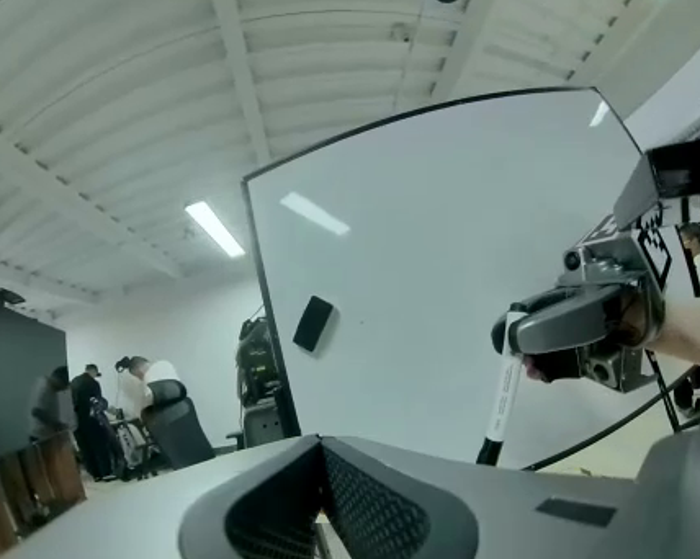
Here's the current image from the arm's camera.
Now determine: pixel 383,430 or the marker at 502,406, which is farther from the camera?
pixel 383,430
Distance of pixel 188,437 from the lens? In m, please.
1.182 meters
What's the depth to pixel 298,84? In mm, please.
1526 millimeters
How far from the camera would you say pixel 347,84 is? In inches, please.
64.9 inches
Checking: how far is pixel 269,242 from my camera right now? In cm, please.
59.3 centimeters
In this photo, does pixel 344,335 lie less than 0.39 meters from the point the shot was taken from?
no
